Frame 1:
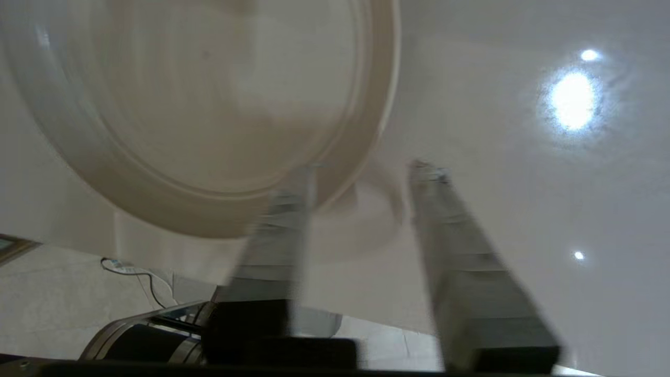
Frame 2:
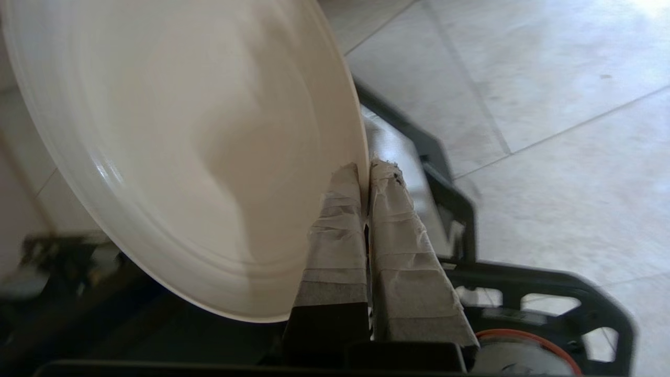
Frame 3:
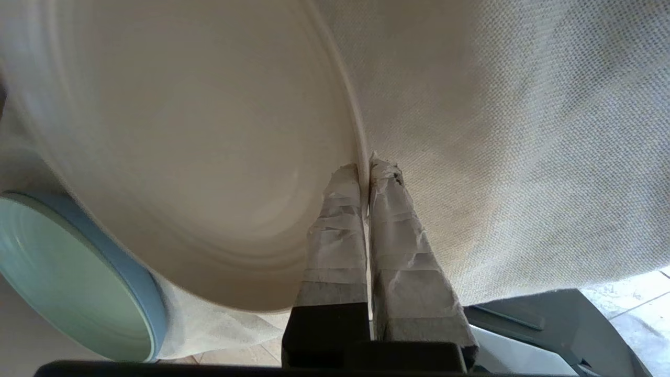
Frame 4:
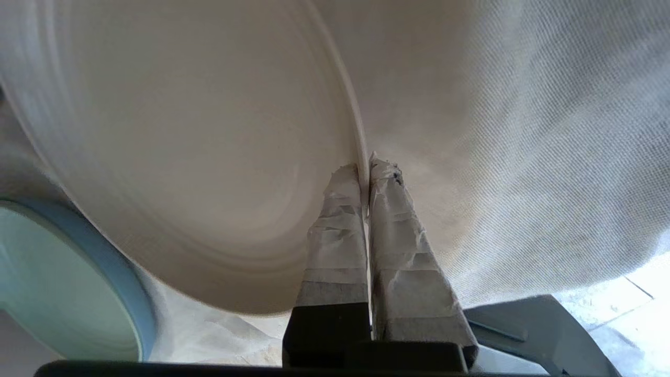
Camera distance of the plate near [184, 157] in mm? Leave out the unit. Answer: 202
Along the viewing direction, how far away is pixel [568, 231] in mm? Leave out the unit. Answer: 177
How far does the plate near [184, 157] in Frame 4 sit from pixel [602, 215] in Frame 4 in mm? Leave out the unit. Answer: 232
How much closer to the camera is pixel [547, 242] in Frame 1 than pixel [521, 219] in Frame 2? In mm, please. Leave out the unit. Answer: 486
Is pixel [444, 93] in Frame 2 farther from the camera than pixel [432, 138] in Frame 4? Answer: Yep
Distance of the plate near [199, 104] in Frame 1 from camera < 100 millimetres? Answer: Nope
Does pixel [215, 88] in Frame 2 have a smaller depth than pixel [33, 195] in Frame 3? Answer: Yep
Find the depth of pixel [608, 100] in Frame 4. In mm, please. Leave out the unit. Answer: 150
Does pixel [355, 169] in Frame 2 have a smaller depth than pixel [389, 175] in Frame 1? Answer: Yep
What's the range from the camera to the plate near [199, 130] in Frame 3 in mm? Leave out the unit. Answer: 194
